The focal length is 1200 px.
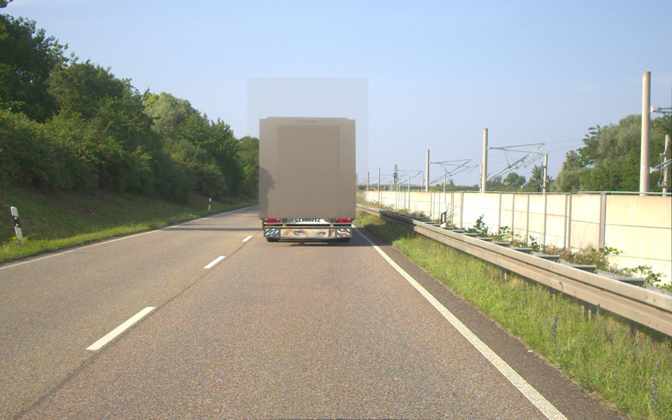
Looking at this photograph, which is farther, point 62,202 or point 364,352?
point 62,202

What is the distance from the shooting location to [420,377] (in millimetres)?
9667

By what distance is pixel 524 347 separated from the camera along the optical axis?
37.9ft

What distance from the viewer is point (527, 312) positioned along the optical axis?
14.0 meters

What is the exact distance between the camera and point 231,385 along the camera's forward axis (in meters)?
9.22

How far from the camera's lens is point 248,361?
34.4ft

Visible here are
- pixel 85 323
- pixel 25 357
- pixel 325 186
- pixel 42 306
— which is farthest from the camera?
pixel 325 186

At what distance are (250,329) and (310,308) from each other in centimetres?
228

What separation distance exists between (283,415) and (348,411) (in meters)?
0.49

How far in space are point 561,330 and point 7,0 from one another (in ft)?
237

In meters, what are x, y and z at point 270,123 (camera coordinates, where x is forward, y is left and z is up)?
(30.93, 1.63, 2.11)

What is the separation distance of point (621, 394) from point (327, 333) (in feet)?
15.7

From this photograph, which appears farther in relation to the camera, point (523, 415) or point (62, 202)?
point (62, 202)

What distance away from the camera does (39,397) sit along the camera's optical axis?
863 cm

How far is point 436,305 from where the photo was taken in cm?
1548

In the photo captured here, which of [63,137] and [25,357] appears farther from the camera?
[63,137]

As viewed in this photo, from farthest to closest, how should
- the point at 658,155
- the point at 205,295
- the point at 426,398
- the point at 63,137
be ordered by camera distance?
the point at 63,137
the point at 658,155
the point at 205,295
the point at 426,398

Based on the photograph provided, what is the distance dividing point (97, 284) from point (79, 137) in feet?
147

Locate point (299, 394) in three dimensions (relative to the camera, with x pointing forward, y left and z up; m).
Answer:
(8.91, 0.26, -1.40)

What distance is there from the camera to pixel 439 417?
8.05 metres

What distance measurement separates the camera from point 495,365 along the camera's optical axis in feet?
34.2

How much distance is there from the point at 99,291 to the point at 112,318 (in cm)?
351

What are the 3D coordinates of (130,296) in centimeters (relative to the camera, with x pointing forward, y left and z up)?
(1655, 281, -125)
